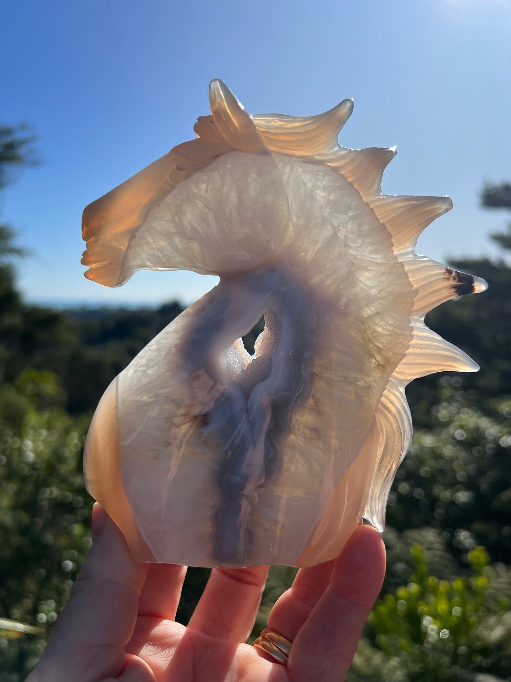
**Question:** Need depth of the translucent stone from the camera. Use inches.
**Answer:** 8.5 inches

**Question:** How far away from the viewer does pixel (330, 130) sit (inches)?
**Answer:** 7.9 inches

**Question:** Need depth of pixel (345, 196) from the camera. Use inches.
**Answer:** 8.2 inches

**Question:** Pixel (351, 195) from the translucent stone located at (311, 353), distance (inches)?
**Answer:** 1.9 inches

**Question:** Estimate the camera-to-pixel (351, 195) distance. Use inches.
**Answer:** 8.2 inches

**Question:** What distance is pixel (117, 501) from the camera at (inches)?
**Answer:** 8.6 inches

